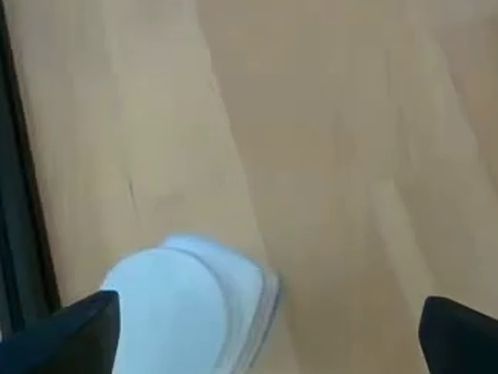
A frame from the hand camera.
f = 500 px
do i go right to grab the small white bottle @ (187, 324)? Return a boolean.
False

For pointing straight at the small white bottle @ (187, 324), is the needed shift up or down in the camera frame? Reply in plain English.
In the wrist camera frame, the gripper points at the small white bottle @ (187, 324) by going down.

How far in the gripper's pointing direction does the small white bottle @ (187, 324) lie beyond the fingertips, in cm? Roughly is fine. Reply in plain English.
The axial distance from the jaws to the small white bottle @ (187, 324) is 2 centimeters.

